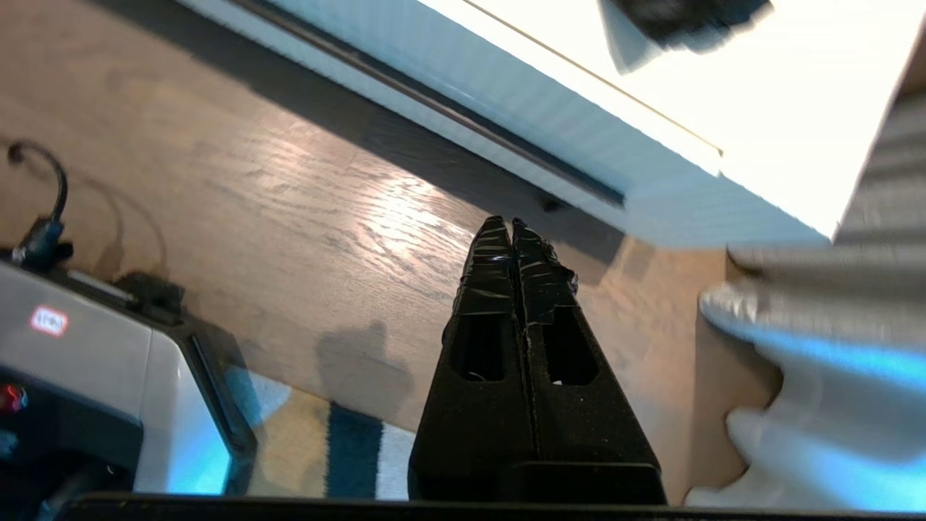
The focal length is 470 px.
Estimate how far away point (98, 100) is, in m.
0.697
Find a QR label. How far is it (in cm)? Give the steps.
Location: (49, 320)
Endpoints: (32, 315), (67, 327)
Span in pixels = sqrt((67 - 32)^2 + (327 - 315)^2) = 37 px
Physical span: about 3.5 cm
Depth = focal length * physical span / span in pixels = 470 * 3.5 / 37 = 44.5 cm
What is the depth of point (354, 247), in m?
0.762
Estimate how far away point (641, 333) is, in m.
0.845
